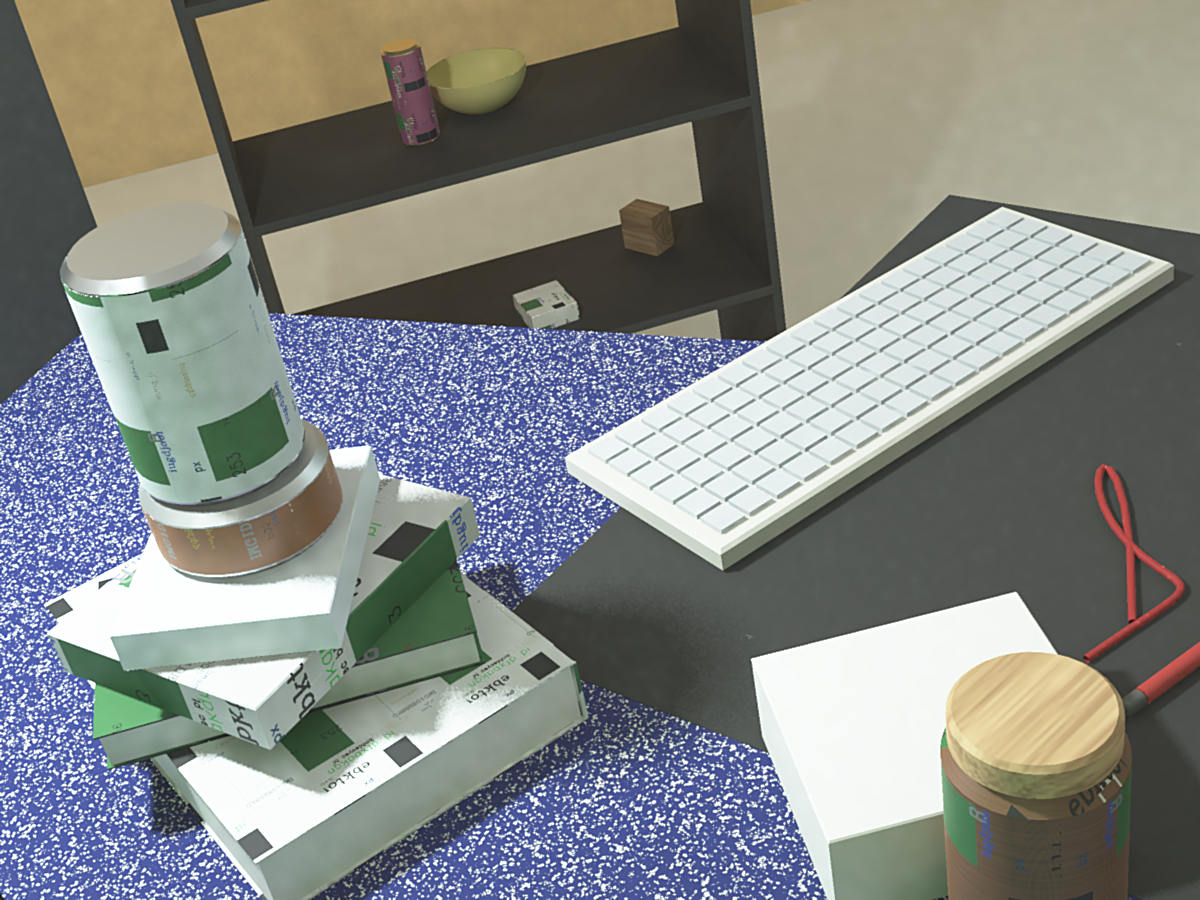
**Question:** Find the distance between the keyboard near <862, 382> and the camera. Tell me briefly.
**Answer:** About 909 mm.

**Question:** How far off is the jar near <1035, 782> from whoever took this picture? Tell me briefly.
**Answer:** Around 519 mm.

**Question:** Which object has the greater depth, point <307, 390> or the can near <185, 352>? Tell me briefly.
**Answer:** Point <307, 390>, by depth.

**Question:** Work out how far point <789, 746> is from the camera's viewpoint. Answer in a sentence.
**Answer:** I'd say 649 mm.

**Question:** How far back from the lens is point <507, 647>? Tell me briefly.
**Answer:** Estimated at 745 mm.

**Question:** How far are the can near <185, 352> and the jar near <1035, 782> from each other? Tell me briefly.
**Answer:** Roughly 360 mm.

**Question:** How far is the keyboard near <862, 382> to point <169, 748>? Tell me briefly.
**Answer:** Just about 419 mm.

